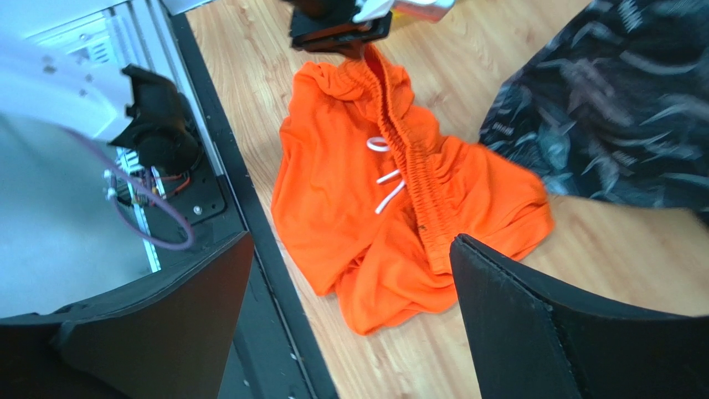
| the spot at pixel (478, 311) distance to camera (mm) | 116 |
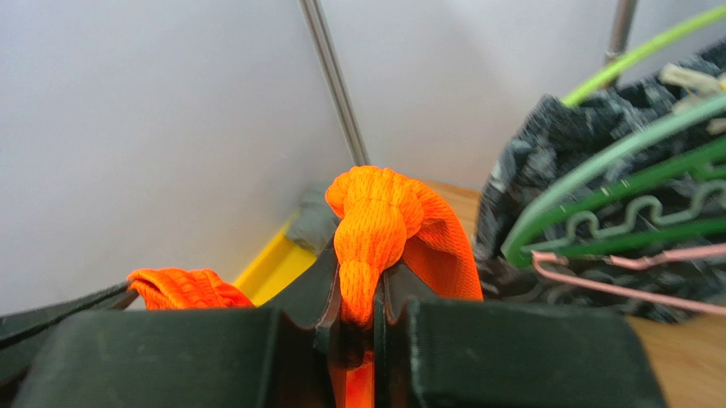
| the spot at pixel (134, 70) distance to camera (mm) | 540 |
